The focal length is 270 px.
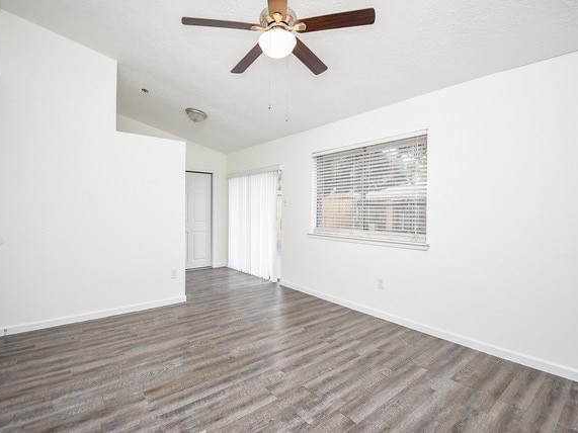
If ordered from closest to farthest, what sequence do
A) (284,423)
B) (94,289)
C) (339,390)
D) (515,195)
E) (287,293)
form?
(284,423) < (339,390) < (515,195) < (94,289) < (287,293)

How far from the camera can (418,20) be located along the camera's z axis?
7.04 ft

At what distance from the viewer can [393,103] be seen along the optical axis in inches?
128

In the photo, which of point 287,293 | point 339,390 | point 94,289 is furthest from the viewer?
point 287,293

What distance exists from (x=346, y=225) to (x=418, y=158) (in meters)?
1.24

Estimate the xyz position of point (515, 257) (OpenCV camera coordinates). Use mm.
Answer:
(1978, 359, 2491)

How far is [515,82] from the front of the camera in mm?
2460

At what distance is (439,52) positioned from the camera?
7.91 feet

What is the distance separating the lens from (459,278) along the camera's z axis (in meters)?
2.79

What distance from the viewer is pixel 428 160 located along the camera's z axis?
300 cm

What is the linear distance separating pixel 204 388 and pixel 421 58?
3.27m

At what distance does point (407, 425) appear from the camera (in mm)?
1705

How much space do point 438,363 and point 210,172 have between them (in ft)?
17.3

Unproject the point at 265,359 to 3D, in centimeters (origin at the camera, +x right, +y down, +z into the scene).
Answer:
(-21, 126, 239)

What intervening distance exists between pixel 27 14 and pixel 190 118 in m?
2.13

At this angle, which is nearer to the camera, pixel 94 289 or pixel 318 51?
pixel 318 51

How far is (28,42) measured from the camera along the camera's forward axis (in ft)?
9.15

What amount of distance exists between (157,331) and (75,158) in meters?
2.18

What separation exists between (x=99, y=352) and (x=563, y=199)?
415 cm

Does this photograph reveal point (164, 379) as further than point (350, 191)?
No

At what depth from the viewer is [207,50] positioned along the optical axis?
9.28ft

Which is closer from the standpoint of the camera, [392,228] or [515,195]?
[515,195]

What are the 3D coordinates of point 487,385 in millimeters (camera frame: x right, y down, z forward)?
(1497, 1285, 2144)
